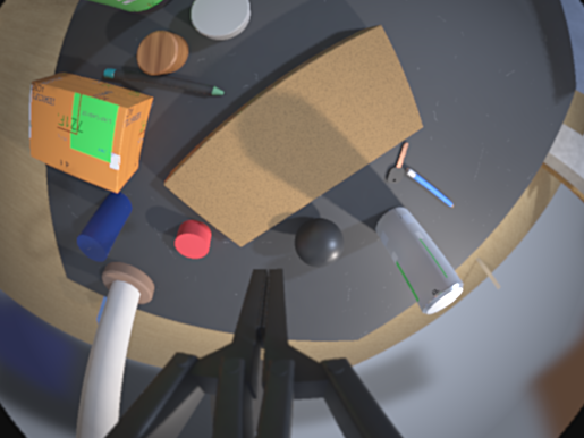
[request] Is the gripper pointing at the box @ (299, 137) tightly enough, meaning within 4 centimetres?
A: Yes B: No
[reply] B: No
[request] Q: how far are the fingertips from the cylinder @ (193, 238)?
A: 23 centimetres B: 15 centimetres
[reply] B: 15 centimetres
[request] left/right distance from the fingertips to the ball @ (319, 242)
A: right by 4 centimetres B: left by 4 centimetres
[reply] A: right by 4 centimetres
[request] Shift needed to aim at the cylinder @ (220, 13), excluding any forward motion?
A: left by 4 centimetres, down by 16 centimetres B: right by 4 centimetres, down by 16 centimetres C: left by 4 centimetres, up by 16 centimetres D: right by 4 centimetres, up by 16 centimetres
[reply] C: left by 4 centimetres, up by 16 centimetres
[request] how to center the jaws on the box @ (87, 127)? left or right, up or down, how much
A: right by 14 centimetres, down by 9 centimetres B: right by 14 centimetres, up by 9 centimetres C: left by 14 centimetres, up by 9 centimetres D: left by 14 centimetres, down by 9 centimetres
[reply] C: left by 14 centimetres, up by 9 centimetres
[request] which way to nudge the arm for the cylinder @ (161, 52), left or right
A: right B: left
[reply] B: left
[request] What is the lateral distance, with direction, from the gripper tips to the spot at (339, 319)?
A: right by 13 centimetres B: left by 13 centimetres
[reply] A: right by 13 centimetres
